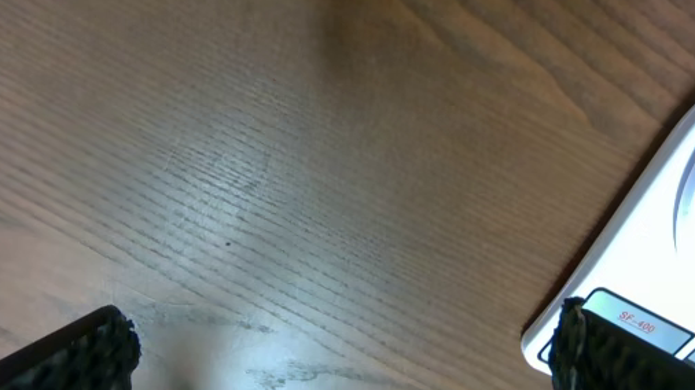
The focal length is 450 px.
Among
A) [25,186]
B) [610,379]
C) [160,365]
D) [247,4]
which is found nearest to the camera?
[610,379]

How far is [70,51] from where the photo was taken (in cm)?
21.3

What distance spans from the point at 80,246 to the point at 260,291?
100 mm

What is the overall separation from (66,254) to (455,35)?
235 mm

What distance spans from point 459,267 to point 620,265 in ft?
0.264

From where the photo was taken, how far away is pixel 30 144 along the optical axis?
224 millimetres

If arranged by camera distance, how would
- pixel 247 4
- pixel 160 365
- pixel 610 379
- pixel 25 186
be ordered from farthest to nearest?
pixel 160 365 → pixel 25 186 → pixel 247 4 → pixel 610 379

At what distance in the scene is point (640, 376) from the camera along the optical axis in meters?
0.072

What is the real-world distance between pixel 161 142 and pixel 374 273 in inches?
5.23

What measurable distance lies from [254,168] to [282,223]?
33 mm

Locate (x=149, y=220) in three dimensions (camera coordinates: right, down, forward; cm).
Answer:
(-10.6, 1.3, 23.7)

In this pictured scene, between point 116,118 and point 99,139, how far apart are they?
0.046 ft

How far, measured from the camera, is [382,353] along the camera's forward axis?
26.4cm

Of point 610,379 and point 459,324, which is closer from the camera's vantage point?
point 610,379

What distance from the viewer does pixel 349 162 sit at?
23.2cm

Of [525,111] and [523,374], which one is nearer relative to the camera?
[525,111]

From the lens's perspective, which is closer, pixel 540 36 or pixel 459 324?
pixel 540 36

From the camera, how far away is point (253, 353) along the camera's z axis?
26.1 centimetres

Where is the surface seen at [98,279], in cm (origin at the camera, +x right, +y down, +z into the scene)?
(-13.7, 4.6, 24.5)

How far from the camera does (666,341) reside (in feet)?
0.798

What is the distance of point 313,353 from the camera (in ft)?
0.860

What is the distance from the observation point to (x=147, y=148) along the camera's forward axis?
8.92 inches

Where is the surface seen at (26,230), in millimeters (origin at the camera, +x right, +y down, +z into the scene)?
(-172, 19, 236)
